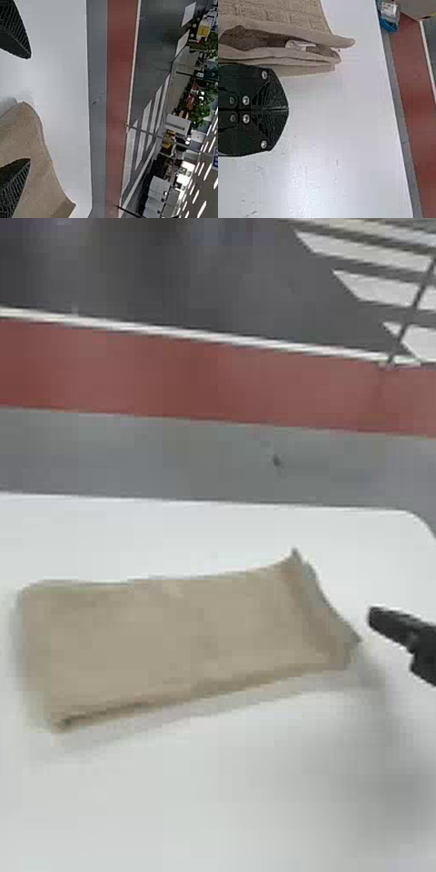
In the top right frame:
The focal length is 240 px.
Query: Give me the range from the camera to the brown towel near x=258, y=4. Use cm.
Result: 27.1
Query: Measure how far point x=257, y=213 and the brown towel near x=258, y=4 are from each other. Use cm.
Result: 20.9
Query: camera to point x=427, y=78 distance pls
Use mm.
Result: 2668
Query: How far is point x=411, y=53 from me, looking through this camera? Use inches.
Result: 96.3
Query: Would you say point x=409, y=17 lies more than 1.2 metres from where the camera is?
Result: Yes
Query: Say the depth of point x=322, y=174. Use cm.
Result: 27.8
